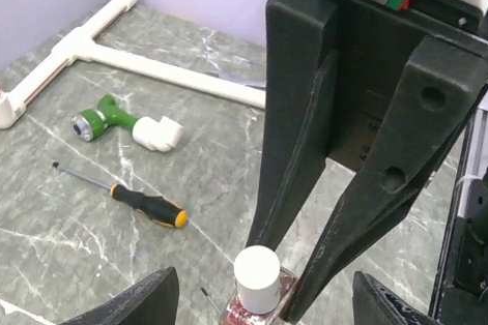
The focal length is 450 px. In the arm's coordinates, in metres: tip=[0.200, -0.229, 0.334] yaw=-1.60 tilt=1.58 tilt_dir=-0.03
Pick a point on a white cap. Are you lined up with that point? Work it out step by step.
White cap: at (256, 266)
Where the gripper would land if lowered vertically: (265, 280)
Offset right in the image ≈ -0.004 m
Offset up in the image ≈ 0.004 m
Image right, in the arm's axes = (cos(yaw), sin(yaw)) = (cos(-1.60), sin(-1.60)) = (-0.029, -1.000)
Image up, in the arm's axes = (-sin(yaw), cos(yaw)) = (1.000, -0.029)
Move = offset right × image right + offset up × image up = -0.004 × (-0.029, -1.000) + 0.004 × (1.000, -0.029) = (0.004, 0.004) m
Target = tip + move = (0.200, -0.229) + (0.004, 0.004) = (0.204, -0.225) m
Length of the move = √(0.004² + 0.004²) = 0.006 m
Lined up (within 0.02 m)? 0.006 < 0.02, so yes
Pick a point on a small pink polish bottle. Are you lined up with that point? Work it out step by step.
Small pink polish bottle: at (250, 321)
Where the gripper would land if lowered vertically: (265, 280)
Offset right in the image ≈ -0.004 m
Offset up in the image ≈ 0.001 m
Image right, in the arm's axes = (cos(yaw), sin(yaw)) = (cos(-1.60), sin(-1.60)) = (-0.029, -1.000)
Image up, in the arm's axes = (-sin(yaw), cos(yaw)) = (1.000, -0.029)
Move = offset right × image right + offset up × image up = -0.004 × (-0.029, -1.000) + 0.001 × (1.000, -0.029) = (0.001, 0.004) m
Target = tip + move = (0.200, -0.229) + (0.001, 0.004) = (0.201, -0.225) m
Length of the move = √(0.001² + 0.004²) = 0.004 m
Lined up (within 0.02 m)? 0.004 < 0.02, so yes
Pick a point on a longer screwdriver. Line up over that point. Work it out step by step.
Longer screwdriver: at (164, 212)
Where the gripper would land if lowered vertically: (265, 280)
Offset right in the image ≈ -0.106 m
Offset up in the image ≈ 0.268 m
Image right, in the arm's axes = (cos(yaw), sin(yaw)) = (cos(-1.60), sin(-1.60)) = (-0.029, -1.000)
Image up, in the arm's axes = (-sin(yaw), cos(yaw)) = (1.000, -0.029)
Move = offset right × image right + offset up × image up = -0.106 × (-0.029, -1.000) + 0.268 × (1.000, -0.029) = (0.271, 0.098) m
Target = tip + move = (0.200, -0.229) + (0.271, 0.098) = (0.471, -0.131) m
Length of the move = √(0.271² + 0.098²) = 0.288 m
Lined up already (within 0.02 m)? 0.288 ≥ 0.02, so no
